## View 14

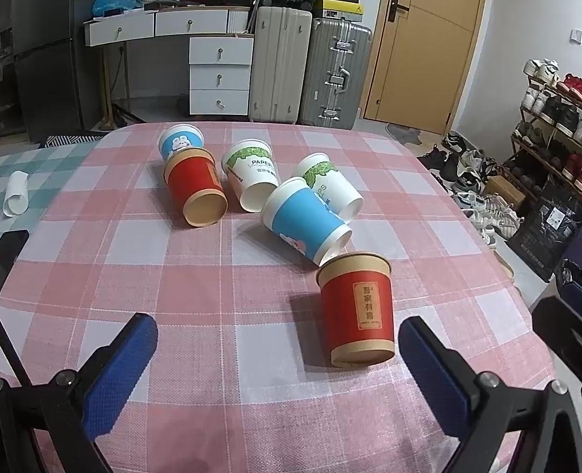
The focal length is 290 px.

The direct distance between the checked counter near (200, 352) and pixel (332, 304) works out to 132 mm.
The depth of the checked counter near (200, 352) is 249 mm.
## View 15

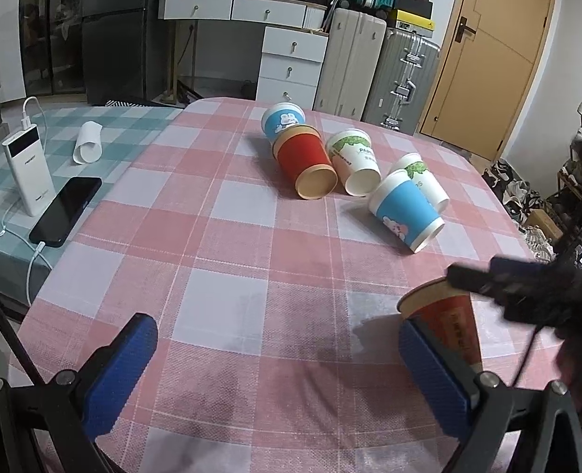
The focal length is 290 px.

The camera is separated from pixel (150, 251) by 275 mm.
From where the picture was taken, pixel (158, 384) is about 185 mm away.
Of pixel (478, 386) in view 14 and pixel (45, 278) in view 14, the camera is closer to pixel (478, 386) in view 14.
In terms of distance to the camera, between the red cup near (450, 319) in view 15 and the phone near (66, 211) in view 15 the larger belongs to the phone.
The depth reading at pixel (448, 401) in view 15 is 71 mm.
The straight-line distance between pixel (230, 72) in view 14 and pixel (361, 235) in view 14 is 1486 mm.
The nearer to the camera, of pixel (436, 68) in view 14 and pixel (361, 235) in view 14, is pixel (361, 235) in view 14.
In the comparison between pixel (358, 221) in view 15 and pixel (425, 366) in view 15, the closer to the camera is pixel (425, 366) in view 15.
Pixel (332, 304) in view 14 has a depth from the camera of 263 mm.
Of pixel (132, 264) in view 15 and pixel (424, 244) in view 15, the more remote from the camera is pixel (424, 244) in view 15.
